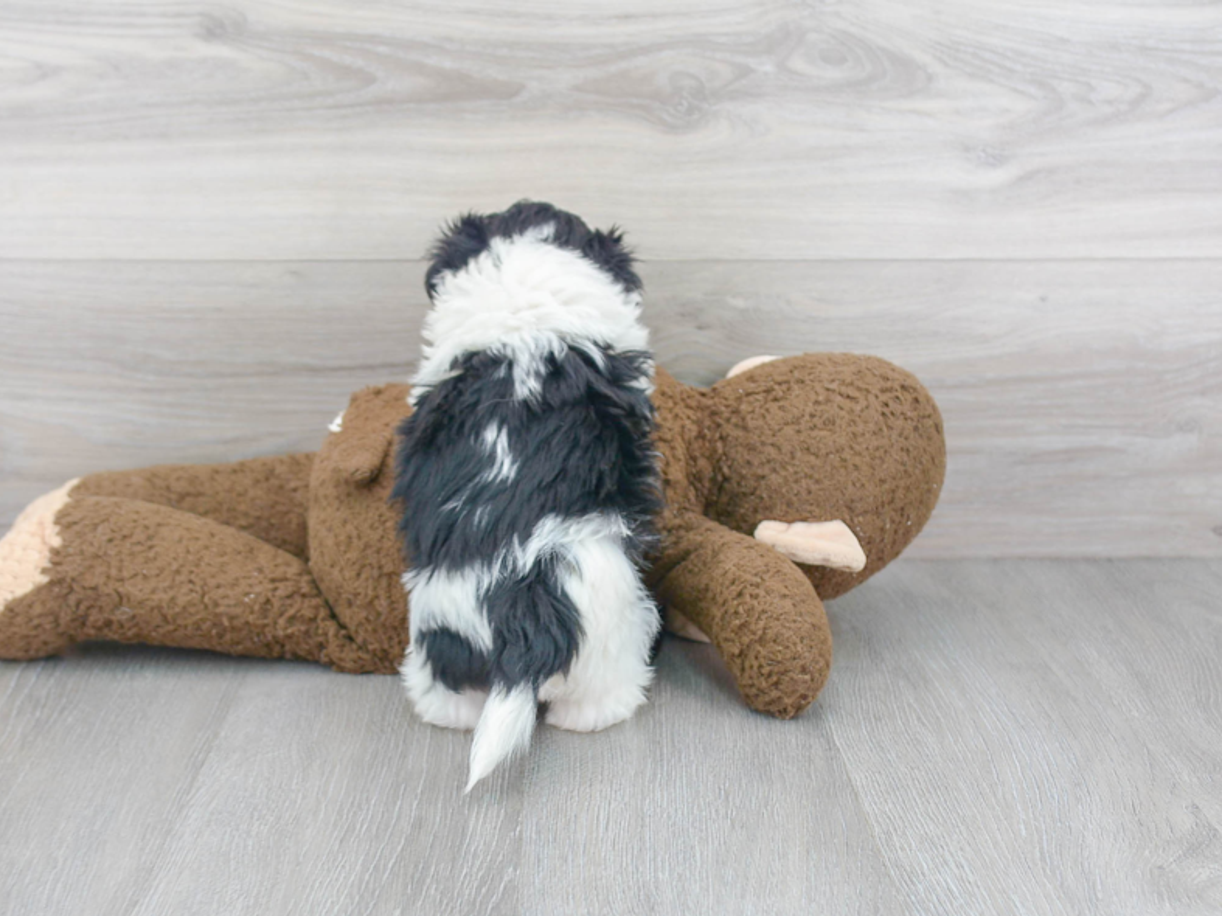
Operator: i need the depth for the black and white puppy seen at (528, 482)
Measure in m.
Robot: ~0.695 meters
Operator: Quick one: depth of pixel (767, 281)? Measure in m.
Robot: ~0.866 meters
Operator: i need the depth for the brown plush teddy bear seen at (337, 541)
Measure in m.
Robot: ~0.768 meters
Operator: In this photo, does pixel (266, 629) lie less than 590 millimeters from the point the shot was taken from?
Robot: no
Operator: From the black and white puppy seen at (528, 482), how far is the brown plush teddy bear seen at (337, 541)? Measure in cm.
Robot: ~12.4 centimeters
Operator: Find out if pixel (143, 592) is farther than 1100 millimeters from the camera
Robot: no
